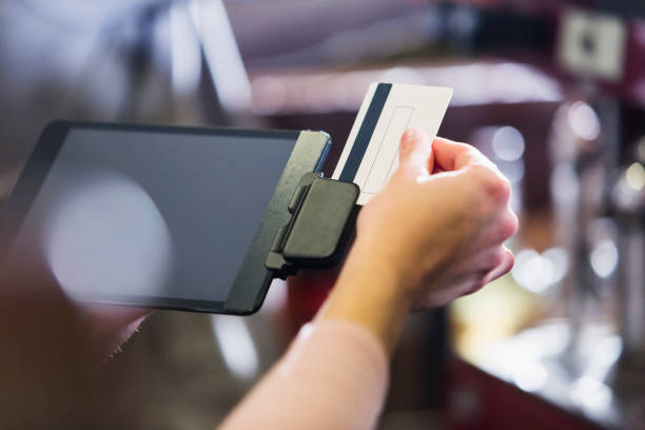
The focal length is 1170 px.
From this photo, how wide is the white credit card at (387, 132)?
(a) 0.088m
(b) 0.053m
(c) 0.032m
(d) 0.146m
(b) 0.053m
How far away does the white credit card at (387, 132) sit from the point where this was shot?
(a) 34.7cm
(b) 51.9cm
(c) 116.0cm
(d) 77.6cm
(d) 77.6cm
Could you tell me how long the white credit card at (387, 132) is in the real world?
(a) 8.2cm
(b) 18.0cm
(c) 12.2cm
(a) 8.2cm
